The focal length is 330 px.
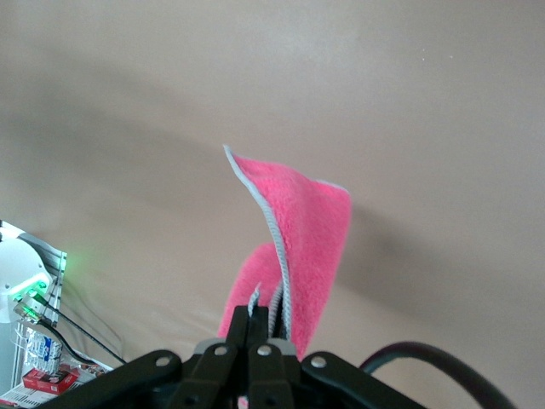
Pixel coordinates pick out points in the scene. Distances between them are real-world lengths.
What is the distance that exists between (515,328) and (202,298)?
1.910 ft

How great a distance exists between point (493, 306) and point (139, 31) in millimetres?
793

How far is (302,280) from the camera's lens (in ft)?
0.56

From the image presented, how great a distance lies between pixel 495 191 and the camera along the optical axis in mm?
515

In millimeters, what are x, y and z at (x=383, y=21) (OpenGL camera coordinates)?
(167, 283, -502)

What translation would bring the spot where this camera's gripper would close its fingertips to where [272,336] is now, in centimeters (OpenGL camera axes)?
(1.0, 0.3, 2.1)

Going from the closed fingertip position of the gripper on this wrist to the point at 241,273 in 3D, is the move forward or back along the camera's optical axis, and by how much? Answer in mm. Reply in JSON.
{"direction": "forward", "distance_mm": 38}

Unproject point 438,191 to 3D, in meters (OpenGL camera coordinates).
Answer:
(0.267, 0.024, -0.537)

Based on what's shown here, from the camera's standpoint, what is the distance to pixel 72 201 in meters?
0.73

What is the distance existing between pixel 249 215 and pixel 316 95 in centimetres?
24.9

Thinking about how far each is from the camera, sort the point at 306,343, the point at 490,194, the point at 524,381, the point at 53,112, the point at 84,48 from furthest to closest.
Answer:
the point at 53,112 → the point at 84,48 → the point at 524,381 → the point at 490,194 → the point at 306,343

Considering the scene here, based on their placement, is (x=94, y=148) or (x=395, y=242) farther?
(x=94, y=148)

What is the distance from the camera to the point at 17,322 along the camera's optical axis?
0.81 m

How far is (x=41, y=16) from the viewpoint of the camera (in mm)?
645

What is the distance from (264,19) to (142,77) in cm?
25.5

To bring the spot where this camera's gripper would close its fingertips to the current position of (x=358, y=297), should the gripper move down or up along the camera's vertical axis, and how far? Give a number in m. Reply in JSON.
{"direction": "down", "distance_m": 0.112}

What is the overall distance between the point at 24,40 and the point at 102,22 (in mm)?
193

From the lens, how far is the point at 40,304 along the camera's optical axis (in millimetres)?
794

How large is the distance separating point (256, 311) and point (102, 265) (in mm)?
722

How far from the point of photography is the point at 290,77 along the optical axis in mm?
555

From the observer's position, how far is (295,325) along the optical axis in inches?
6.29

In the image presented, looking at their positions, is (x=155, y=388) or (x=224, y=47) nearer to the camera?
(x=155, y=388)

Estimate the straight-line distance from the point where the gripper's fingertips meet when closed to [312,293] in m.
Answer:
0.04

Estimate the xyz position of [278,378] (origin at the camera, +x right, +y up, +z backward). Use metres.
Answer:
(0.001, -0.052, -0.098)

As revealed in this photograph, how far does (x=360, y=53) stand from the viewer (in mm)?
520

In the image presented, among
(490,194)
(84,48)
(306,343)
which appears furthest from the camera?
(84,48)

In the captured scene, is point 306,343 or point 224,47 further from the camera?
point 224,47
